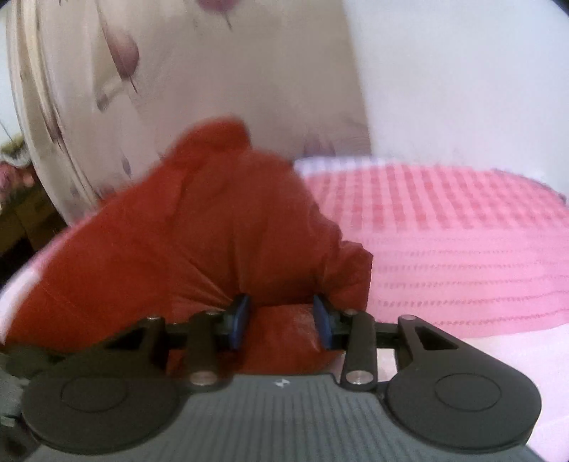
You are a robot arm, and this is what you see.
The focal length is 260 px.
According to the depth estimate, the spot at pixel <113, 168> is 0.744 m from the camera.
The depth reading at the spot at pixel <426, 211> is 0.295 m.
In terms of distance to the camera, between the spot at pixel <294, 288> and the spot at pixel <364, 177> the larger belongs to the spot at pixel <364, 177>.
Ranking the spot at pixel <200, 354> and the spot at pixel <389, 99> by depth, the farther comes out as the spot at pixel <389, 99>.
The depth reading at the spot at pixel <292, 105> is 0.411 m.
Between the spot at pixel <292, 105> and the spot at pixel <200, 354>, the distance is 0.431 m.
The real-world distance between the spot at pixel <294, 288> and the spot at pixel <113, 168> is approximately 0.868 m.
